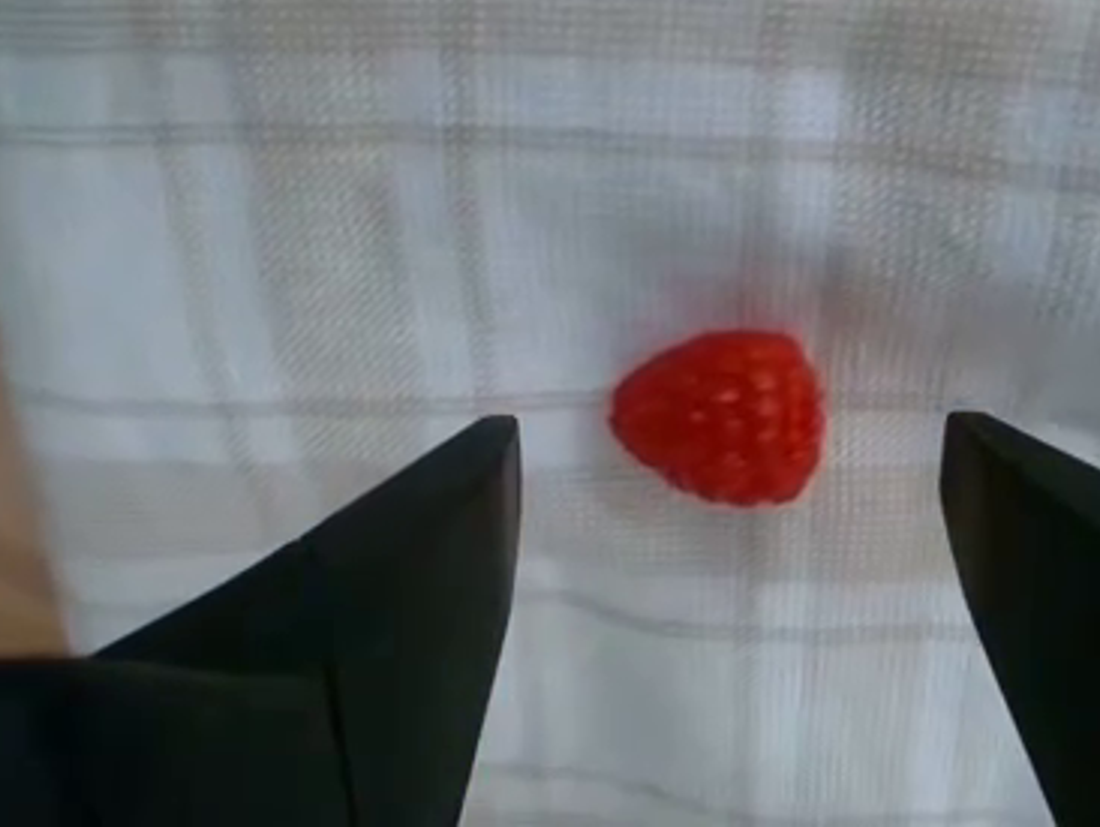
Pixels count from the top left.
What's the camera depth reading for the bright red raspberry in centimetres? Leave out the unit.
12.5
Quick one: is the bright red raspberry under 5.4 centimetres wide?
Yes.
